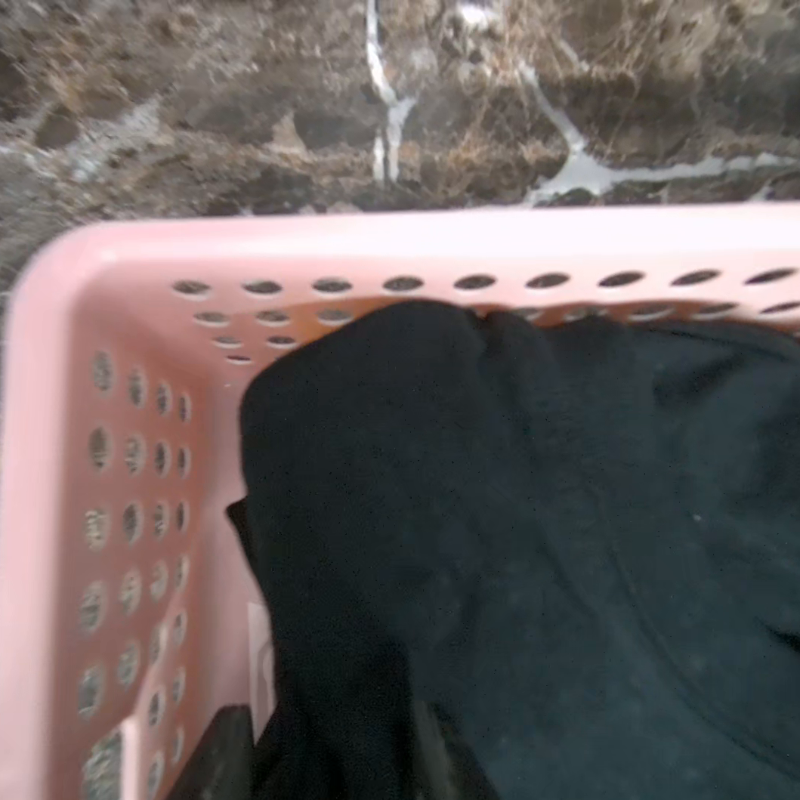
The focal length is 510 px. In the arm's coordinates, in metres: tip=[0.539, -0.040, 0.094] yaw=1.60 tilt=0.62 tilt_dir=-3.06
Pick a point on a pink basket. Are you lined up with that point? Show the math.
Pink basket: at (153, 313)
Going straight down, the gripper lands at: (340, 642)
Error right in the picture ≈ -0.039 m
Error up in the picture ≈ 0.078 m
Picture right, in the arm's axes = (cos(yaw), sin(yaw)) = (cos(1.60), sin(1.60)) = (-0.029, 1.000)
Picture up, in the arm's axes = (-sin(yaw), cos(yaw)) = (-1.000, -0.029)
Move = error right × picture right + error up × picture up = -0.039 × (-0.029, 1.000) + 0.078 × (-1.000, -0.029) = (-0.077, -0.041) m
New position = tip + move = (0.539, -0.040) + (-0.077, -0.041) = (0.462, -0.081) m
Distance to move = √((-0.077)² + (-0.041)²) = 0.087 m
Lined up (within 0.02 m)? 0.087 ≥ 0.02, so no
